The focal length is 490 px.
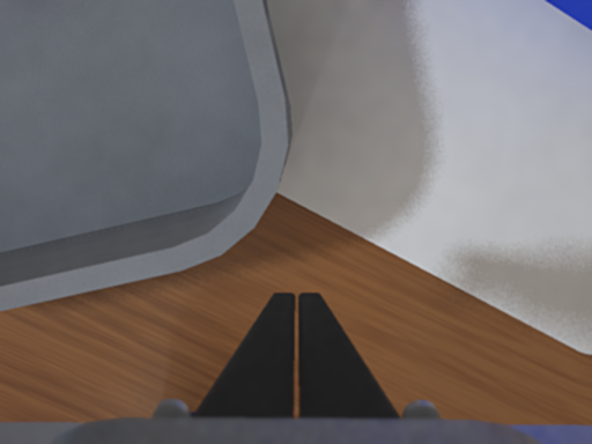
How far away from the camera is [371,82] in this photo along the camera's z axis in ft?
0.71

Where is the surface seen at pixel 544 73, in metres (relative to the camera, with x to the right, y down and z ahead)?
(0.110, -0.066, 0.216)

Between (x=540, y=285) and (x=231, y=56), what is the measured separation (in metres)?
0.18

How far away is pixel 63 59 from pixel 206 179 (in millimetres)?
81

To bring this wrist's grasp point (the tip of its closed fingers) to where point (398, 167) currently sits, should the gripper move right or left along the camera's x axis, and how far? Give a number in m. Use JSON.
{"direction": "right", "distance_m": 0.047}

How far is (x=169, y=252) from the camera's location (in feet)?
0.49

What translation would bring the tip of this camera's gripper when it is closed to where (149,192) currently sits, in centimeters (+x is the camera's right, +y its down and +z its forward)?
(-6.8, -3.5, 9.4)

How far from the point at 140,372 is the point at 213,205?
0.10 meters

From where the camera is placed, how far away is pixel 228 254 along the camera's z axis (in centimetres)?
23.5

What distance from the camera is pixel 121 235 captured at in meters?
0.20

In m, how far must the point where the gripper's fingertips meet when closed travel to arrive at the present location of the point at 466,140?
0.13

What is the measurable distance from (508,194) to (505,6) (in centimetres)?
8.3

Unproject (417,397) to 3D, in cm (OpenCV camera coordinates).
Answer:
(6.3, 9.0, 25.0)

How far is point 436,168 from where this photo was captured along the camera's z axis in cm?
22.5

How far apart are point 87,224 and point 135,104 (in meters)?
0.06

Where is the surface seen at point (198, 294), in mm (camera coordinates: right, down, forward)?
(-48, 36, 239)

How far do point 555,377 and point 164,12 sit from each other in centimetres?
25.6

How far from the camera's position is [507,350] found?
0.24 m

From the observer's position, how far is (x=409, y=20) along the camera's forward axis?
0.695 ft

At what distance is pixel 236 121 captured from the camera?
219 mm

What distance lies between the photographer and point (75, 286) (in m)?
0.15
